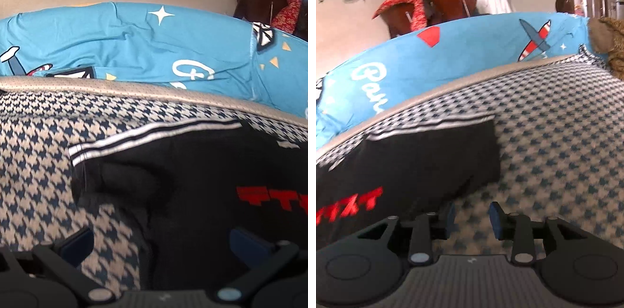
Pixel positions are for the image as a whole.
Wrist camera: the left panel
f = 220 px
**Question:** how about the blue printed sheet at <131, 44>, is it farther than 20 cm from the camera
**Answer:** Yes.

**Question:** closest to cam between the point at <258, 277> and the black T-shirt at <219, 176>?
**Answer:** The point at <258, 277>.

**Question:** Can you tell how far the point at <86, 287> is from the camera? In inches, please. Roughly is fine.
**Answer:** 2 in.

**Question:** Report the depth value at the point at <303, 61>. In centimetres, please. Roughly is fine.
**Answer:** 36 cm.

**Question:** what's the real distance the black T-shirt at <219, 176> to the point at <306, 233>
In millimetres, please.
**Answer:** 133 mm.

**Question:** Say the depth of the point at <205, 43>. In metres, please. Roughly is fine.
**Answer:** 0.37 m.

